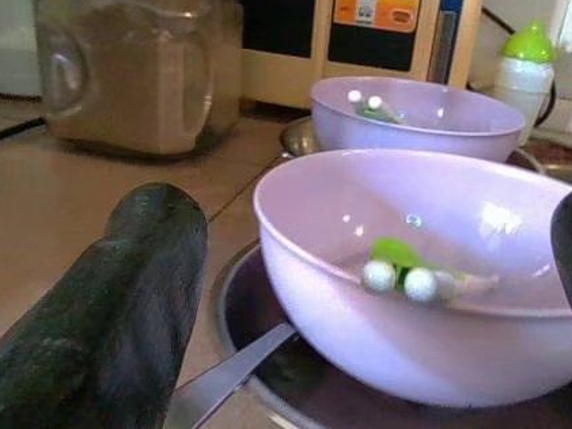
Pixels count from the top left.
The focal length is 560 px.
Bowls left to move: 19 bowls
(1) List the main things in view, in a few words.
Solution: Two bowls, a clear container, a bottle, a metal utensil, a dark plate, gripper fingers
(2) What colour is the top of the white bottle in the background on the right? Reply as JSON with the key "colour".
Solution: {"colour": "green"}
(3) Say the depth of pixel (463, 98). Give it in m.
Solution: 0.389 m.
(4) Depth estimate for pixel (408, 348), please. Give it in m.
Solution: 0.153 m.
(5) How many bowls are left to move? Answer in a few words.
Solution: 19 bowls
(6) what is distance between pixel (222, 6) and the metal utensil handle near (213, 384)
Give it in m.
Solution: 0.275 m.
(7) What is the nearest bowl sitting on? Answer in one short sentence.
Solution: The nearest bowl is sitting on a dark, round plate or tray.
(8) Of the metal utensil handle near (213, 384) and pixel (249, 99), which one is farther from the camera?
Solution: Pixel (249, 99).
